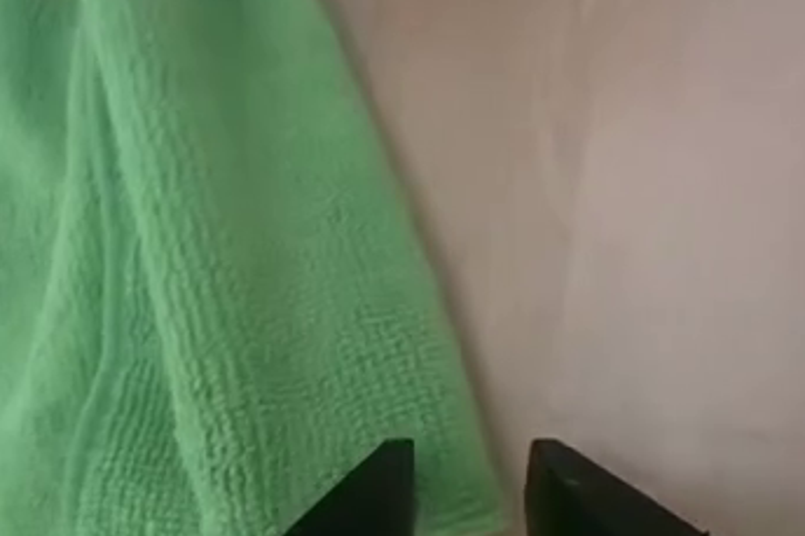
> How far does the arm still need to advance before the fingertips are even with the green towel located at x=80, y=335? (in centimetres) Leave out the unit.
5.1
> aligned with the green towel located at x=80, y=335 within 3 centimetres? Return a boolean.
false
